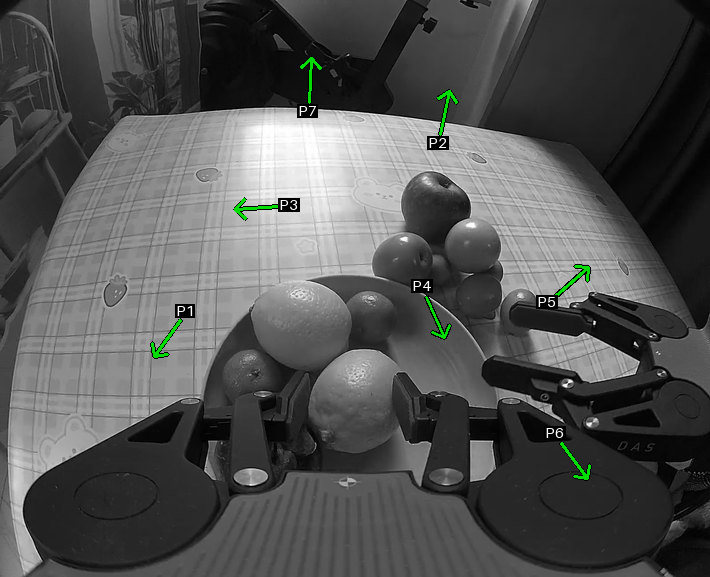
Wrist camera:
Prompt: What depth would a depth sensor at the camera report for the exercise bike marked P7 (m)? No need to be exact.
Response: about 0.68 meters

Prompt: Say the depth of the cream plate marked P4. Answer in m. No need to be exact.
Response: about 0.24 meters

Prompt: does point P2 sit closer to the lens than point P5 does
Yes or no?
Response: no

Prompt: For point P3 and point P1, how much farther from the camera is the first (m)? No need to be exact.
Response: about 0.08 meters

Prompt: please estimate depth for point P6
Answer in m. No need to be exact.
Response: about 0.05 meters

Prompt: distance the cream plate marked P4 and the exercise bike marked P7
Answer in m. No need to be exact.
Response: about 0.80 meters

